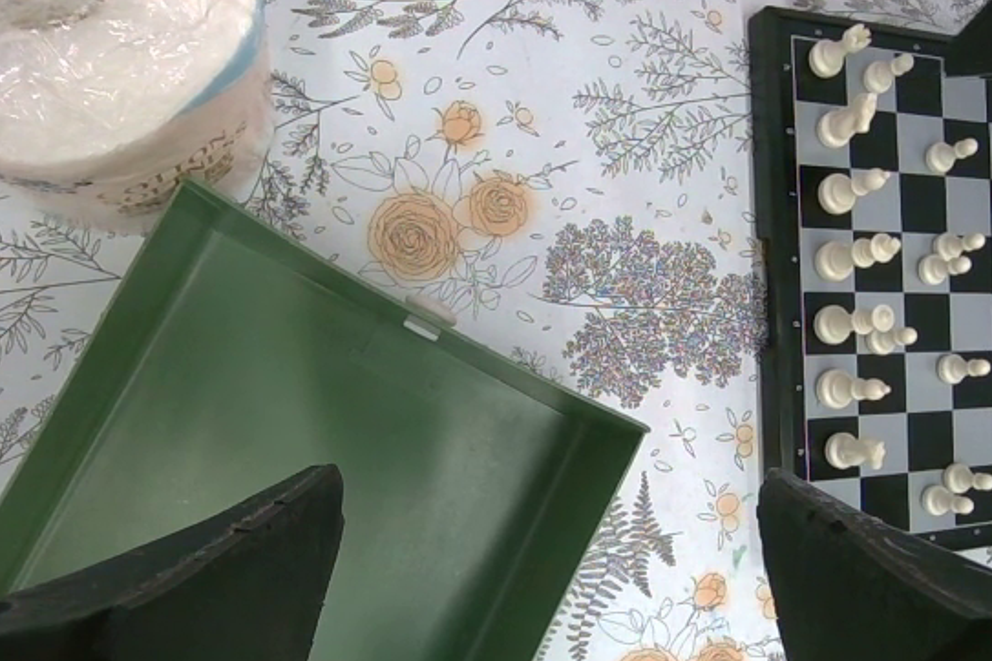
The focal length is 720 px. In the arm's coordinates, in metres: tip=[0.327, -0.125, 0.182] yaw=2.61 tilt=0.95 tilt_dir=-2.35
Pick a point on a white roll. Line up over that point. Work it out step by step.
White roll: at (119, 57)
Spot straight below the gripper: (424, 450)
Error right in the image ≈ -0.095 m
Error up in the image ≈ 0.103 m
Image right, in the arm's axes = (cos(yaw), sin(yaw)) = (cos(2.61), sin(2.61)) = (-0.862, 0.507)
Image up, in the arm's axes = (-sin(yaw), cos(yaw)) = (-0.507, -0.862)
Move = error right × image right + error up × image up = -0.095 × (-0.862, 0.507) + 0.103 × (-0.507, -0.862) = (0.030, -0.137) m
Target = tip + move = (0.327, -0.125) + (0.030, -0.137) = (0.357, -0.262) m
Length of the move = √(0.030² + (-0.137)²) = 0.140 m
Already lined up (within 0.02 m)? 0.140 ≥ 0.02, so no
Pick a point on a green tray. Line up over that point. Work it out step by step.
Green tray: at (242, 366)
Spot straight below the gripper: (424, 450)
Error right in the image ≈ -0.074 m
Error up in the image ≈ 0.034 m
Image right, in the arm's axes = (cos(yaw), sin(yaw)) = (cos(2.61), sin(2.61)) = (-0.862, 0.507)
Image up, in the arm's axes = (-sin(yaw), cos(yaw)) = (-0.507, -0.862)
Move = error right × image right + error up × image up = -0.074 × (-0.862, 0.507) + 0.034 × (-0.507, -0.862) = (0.047, -0.067) m
Target = tip + move = (0.327, -0.125) + (0.047, -0.067) = (0.374, -0.192) m
Length of the move = √(0.047² + (-0.067)²) = 0.082 m
Already lined up (within 0.02 m)? 0.082 ≥ 0.02, so no
